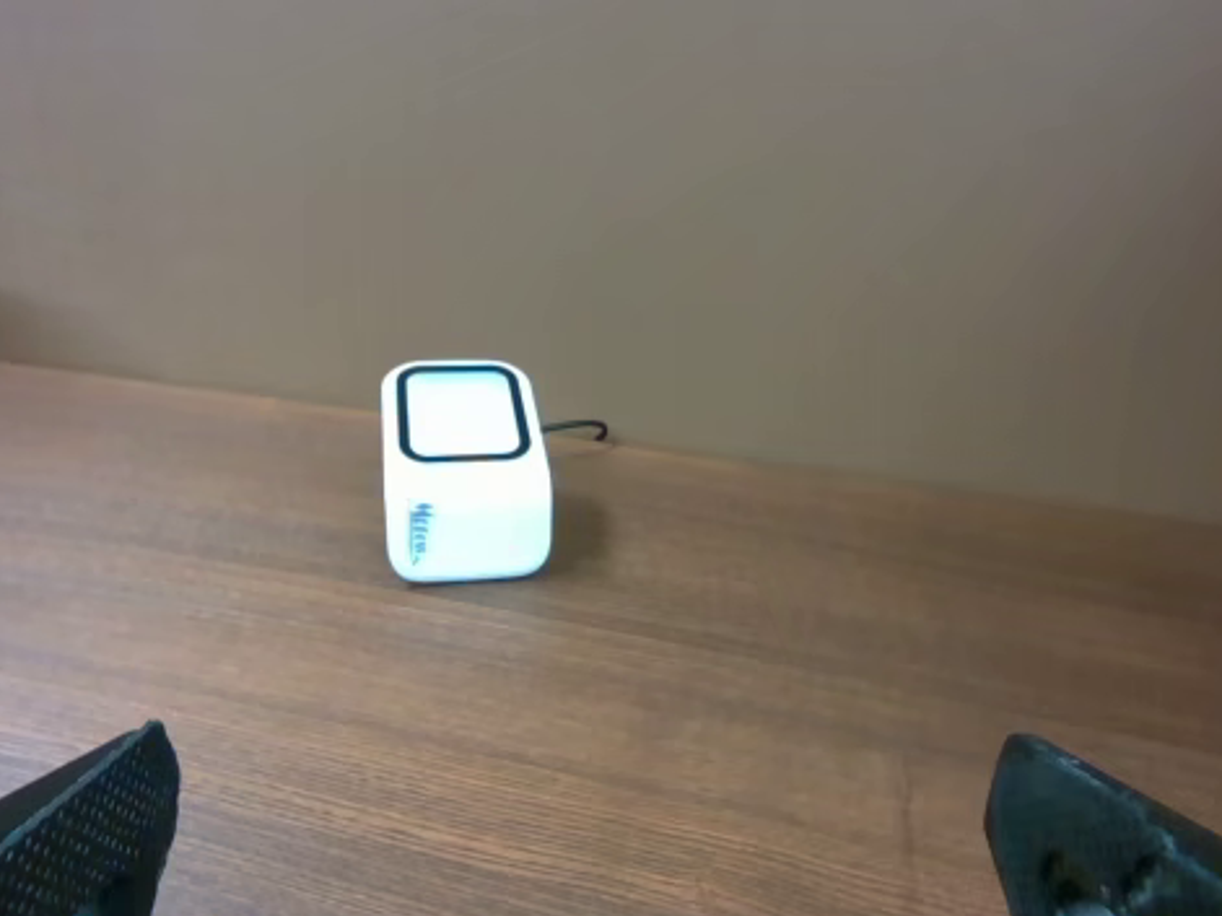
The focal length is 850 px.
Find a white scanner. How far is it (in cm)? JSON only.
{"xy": [468, 468], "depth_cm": 44.9}
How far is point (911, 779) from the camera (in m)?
0.348
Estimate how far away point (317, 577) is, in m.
0.458
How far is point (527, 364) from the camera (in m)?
0.637
